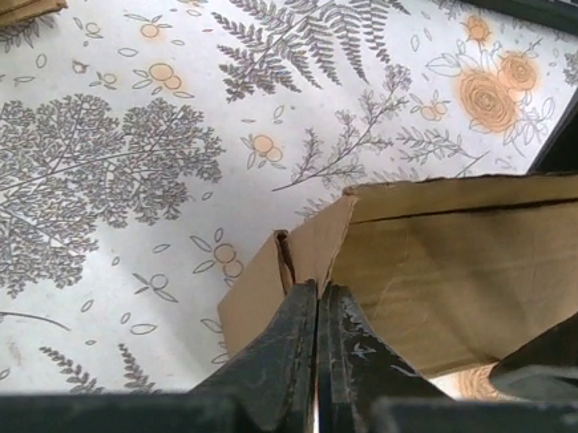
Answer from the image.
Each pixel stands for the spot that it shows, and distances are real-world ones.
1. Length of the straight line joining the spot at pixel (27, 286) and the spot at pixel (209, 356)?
8 cm
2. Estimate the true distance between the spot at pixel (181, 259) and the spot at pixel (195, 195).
3 cm
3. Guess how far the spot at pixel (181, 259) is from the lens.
25 cm
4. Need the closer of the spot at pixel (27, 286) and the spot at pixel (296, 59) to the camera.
The spot at pixel (27, 286)
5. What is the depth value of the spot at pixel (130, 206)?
25 cm
